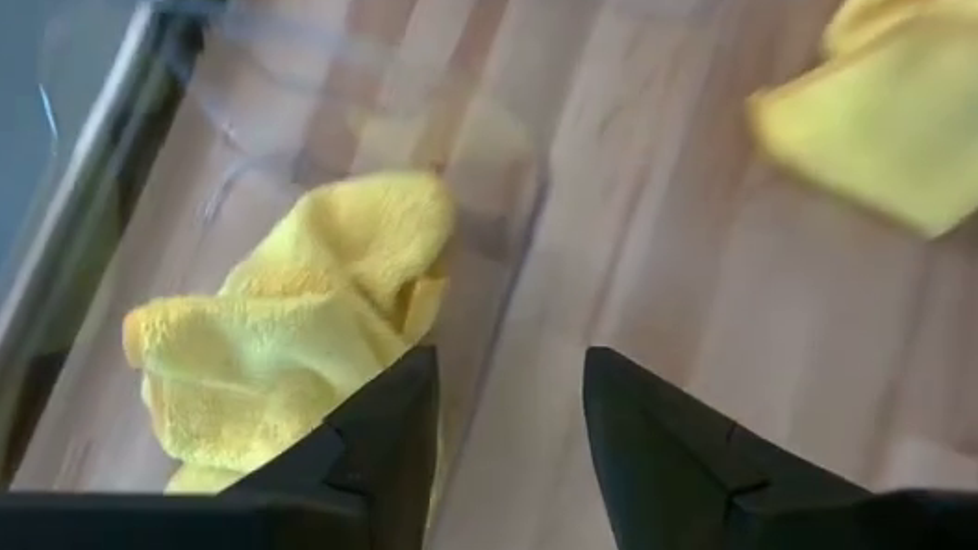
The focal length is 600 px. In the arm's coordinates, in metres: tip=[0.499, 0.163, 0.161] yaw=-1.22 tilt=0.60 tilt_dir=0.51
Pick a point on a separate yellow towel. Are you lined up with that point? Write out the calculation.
Separate yellow towel: pixel (910, 126)
Spot straight below the gripper: (528, 405)
Error right in the image ~ 0.159 m
Error up in the image ~ 0.109 m
Image right, in the arm's axes = (cos(yaw), sin(yaw)) = (cos(-1.22), sin(-1.22)) = (0.344, -0.939)
Image up, in the arm's axes = (-sin(yaw), cos(yaw)) = (0.939, 0.344)
Move = error right * image right + error up * image up = 0.159 * (0.344, -0.939) + 0.109 * (0.939, 0.344) = (0.157, -0.112) m
New position = tip + move = (0.499, 0.163) + (0.157, -0.112) = (0.656, 0.051) m
Length of the move = sqrt(0.157**2 + (-0.112)**2) = 0.193 m
Lined up (within 0.02 m)? 0.193 >= 0.02, so no
